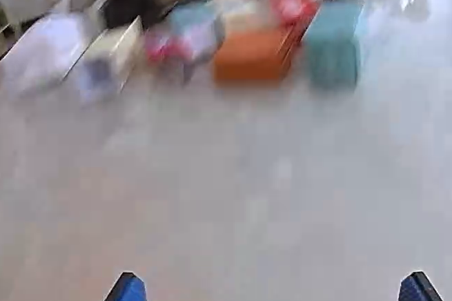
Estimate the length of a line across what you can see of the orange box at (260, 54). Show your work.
Real size ~ 7.4 cm
Endpoints: (215, 55), (293, 54)
Size in the image = sqrt((293 - 215)**2 + (55 - 54)**2) = 78 px
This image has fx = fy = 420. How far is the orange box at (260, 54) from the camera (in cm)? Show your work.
Distance from the camera = focal length * real size / size in the image = 420 * 7.4 / 78 = 39.8 cm
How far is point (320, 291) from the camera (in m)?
0.202
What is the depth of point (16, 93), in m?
0.503
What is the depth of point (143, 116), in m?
0.380
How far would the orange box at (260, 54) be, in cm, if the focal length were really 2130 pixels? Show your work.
Distance from the camera = focal length * real size / size in the image = 2130 * 7.4 / 78 = 202.1 cm
